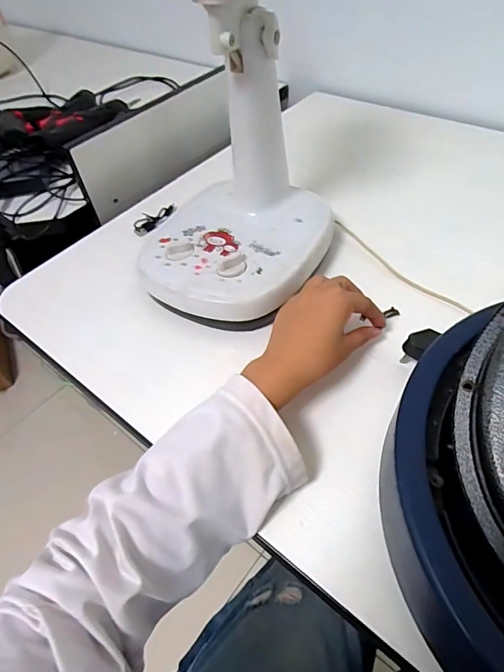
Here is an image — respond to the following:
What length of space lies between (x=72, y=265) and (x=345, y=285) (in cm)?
37.8

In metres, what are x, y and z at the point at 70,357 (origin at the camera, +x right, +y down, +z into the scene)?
(-0.285, 0.034, 0.658)

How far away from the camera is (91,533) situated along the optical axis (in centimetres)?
26.3

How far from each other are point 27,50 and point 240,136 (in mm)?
959

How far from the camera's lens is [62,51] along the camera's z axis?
94.4 centimetres

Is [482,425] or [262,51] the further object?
[262,51]

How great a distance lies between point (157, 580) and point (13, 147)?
28.44 inches

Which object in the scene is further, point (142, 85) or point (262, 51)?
point (142, 85)

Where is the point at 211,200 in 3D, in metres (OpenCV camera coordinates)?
(-0.049, -0.164, 0.505)

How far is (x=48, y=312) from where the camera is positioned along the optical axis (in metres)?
0.569

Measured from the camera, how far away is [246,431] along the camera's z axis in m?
0.301

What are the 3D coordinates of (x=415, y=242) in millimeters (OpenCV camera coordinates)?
(250, -143, 640)

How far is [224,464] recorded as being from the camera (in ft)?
0.967

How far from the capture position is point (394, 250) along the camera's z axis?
0.640 meters

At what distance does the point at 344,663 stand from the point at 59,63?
3.974 ft

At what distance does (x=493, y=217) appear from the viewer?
0.618 metres

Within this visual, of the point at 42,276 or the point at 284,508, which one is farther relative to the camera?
the point at 42,276

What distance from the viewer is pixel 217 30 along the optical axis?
13.13 inches

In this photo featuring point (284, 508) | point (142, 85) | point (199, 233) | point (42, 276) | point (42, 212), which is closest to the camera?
point (284, 508)

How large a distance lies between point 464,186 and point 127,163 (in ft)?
1.665

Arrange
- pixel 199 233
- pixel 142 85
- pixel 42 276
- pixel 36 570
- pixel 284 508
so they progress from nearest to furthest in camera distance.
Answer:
pixel 36 570
pixel 284 508
pixel 199 233
pixel 42 276
pixel 142 85

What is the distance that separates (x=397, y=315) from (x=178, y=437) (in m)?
0.258

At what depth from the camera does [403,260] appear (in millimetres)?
642
